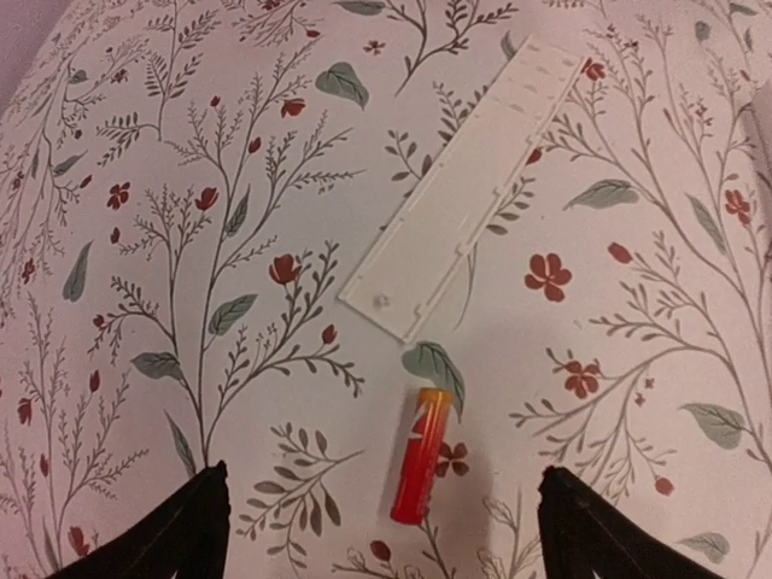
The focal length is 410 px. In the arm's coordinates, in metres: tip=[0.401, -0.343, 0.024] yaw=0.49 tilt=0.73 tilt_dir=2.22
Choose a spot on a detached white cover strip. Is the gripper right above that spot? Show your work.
Detached white cover strip: pixel (401, 280)
Spot straight below the gripper: (396, 475)
Error right in the image: about 0.001 m
Error up in the image: about 0.063 m
Image right, in the arm's axes = (cos(yaw), sin(yaw)) = (cos(0.49), sin(0.49)) = (0.882, 0.471)
Image up, in the arm's axes = (-sin(yaw), cos(yaw)) = (-0.471, 0.882)
Move = error right * image right + error up * image up = 0.001 * (0.882, 0.471) + 0.063 * (-0.471, 0.882) = (-0.029, 0.056) m
Target = tip + move = (0.401, -0.343) + (-0.029, 0.056) = (0.372, -0.287) m
Length of the move = sqrt((-0.029)^2 + 0.056^2) = 0.063 m
Lined up (within 0.02 m)? 0.063 >= 0.02, so no
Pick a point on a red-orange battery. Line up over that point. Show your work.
Red-orange battery: pixel (432, 409)
Spot straight below the gripper: (396, 475)
Error right in the image: about 0.011 m
Error up in the image: about 0.020 m
Image right, in the arm's axes = (cos(yaw), sin(yaw)) = (cos(0.49), sin(0.49)) = (0.882, 0.471)
Image up, in the arm's axes = (-sin(yaw), cos(yaw)) = (-0.471, 0.882)
Move = error right * image right + error up * image up = 0.011 * (0.882, 0.471) + 0.020 * (-0.471, 0.882) = (0.000, 0.023) m
Target = tip + move = (0.401, -0.343) + (0.000, 0.023) = (0.401, -0.320) m
Length of the move = sqrt(0.000^2 + 0.023^2) = 0.023 m
Lined up to begin with (within 0.02 m)? 0.023 >= 0.02, so no
